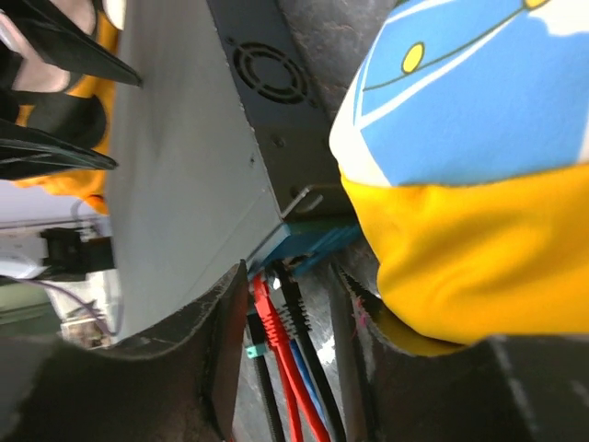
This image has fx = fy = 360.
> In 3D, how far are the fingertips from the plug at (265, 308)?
2.8 centimeters
